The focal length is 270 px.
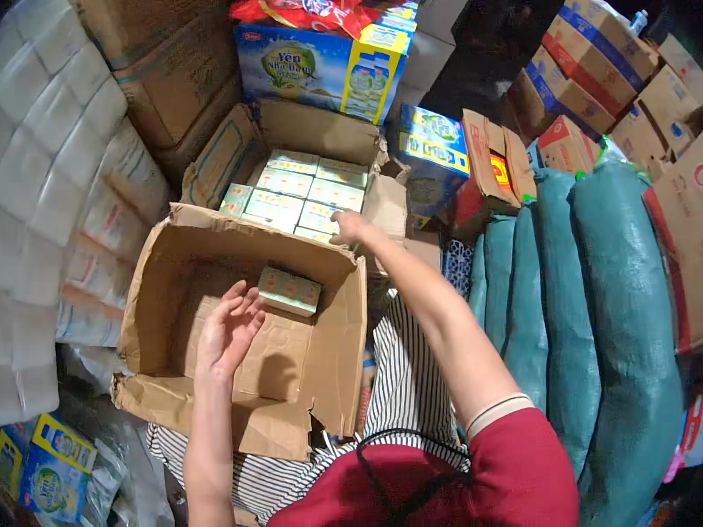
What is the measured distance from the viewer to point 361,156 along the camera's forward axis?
69.1 centimetres

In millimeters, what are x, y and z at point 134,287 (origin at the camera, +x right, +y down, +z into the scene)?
(-355, 39, 338)

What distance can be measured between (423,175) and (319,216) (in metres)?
0.327

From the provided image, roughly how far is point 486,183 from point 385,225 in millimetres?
500

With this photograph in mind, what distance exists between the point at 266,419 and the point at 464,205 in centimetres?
95.9

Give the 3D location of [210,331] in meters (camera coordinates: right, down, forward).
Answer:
(-0.172, 0.084, 0.292)

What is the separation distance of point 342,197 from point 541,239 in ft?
1.861

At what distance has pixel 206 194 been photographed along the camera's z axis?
1.841ft

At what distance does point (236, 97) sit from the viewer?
0.549m

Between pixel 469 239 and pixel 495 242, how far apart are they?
0.208 meters

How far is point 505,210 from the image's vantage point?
813mm

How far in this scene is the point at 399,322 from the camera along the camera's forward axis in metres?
0.460

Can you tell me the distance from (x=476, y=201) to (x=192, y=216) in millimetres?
964

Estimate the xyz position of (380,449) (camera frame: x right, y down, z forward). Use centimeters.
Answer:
(5.2, 30.8, 36.9)

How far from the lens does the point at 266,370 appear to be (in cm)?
57.8

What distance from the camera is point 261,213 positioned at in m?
0.630

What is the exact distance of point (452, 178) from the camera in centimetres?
70.5

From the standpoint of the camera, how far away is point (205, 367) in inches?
10.90
